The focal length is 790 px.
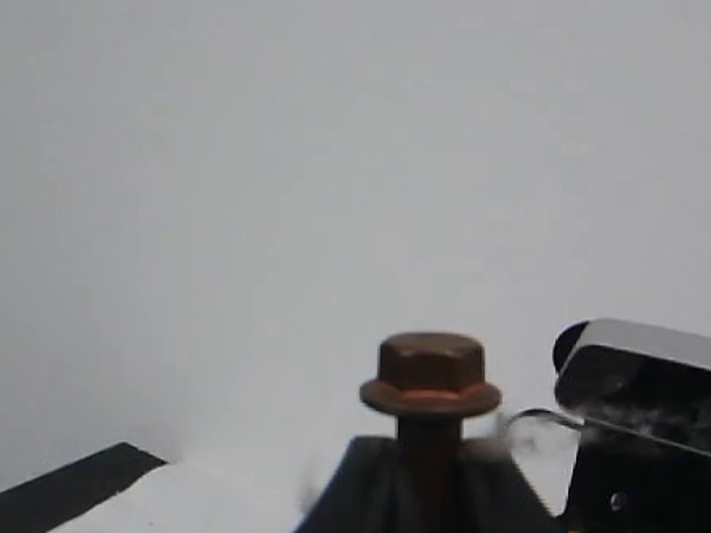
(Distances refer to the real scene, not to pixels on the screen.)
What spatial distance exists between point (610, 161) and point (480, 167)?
78 mm

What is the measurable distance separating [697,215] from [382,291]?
0.201 metres

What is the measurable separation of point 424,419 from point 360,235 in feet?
1.393

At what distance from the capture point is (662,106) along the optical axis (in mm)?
438

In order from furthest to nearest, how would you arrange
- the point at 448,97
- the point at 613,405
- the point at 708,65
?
1. the point at 448,97
2. the point at 708,65
3. the point at 613,405

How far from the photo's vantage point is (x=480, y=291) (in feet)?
1.637

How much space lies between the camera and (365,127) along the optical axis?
0.515 m

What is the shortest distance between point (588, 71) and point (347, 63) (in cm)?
15.3

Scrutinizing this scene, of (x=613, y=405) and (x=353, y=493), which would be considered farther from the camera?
(x=613, y=405)

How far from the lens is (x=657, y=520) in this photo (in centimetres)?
19.2

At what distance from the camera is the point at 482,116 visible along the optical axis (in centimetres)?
48.1

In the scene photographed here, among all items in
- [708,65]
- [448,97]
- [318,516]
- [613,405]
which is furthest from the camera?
[448,97]

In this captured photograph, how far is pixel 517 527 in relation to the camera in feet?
0.289

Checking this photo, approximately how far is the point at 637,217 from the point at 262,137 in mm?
254

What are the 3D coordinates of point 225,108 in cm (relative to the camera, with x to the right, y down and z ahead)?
(-8.9, -10.9, 55.6)

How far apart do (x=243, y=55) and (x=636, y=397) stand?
16.60 inches

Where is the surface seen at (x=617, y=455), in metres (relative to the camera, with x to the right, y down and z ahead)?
(0.065, 0.047, 0.195)

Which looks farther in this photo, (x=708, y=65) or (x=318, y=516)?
(x=708, y=65)

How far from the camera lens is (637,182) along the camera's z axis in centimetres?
44.9

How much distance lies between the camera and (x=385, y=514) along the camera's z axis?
9.8 cm

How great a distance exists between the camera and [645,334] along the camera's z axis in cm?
19.1

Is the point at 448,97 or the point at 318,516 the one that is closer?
the point at 318,516

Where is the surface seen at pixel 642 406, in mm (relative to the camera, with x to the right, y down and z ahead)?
(69, 34, 187)
